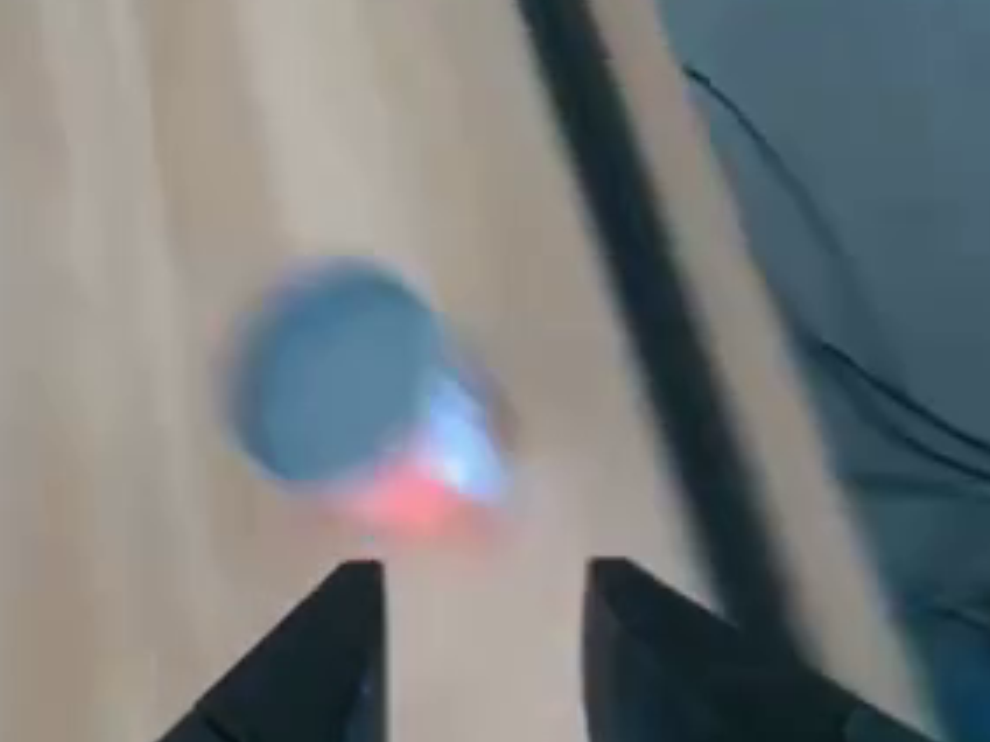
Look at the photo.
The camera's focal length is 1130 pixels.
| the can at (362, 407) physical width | 2 in |
